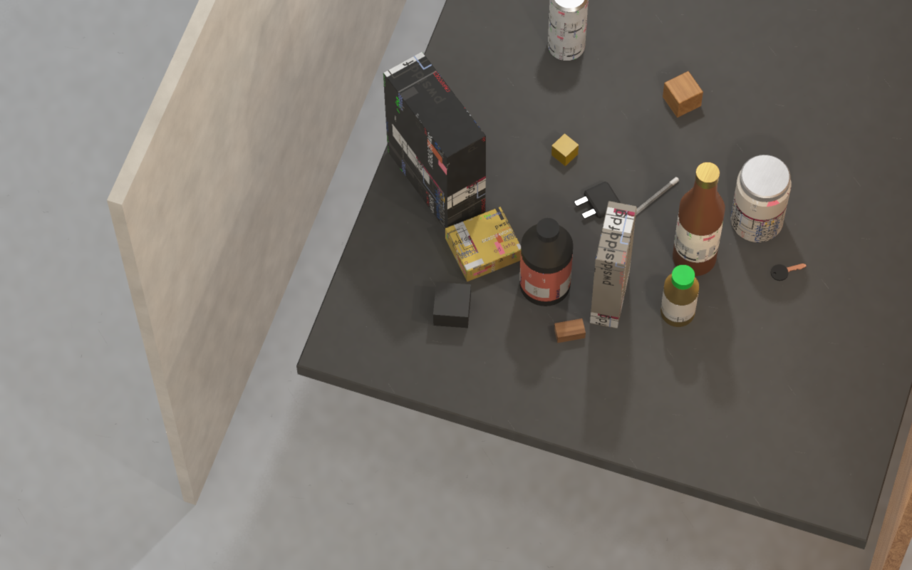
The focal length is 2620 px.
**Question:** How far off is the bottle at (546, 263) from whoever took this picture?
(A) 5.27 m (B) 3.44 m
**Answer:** B

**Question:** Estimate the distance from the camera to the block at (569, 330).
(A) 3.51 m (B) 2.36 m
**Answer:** A

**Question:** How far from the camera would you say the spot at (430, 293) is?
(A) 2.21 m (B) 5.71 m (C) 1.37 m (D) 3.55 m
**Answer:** D

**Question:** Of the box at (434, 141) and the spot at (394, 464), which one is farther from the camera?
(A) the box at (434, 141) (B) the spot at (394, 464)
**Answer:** B

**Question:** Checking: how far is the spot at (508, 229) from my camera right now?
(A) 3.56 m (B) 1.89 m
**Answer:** A

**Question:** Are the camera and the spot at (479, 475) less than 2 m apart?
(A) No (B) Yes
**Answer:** A

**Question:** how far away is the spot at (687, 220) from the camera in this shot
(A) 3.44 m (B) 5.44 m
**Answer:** A

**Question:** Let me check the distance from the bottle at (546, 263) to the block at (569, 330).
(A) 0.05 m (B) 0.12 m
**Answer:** B

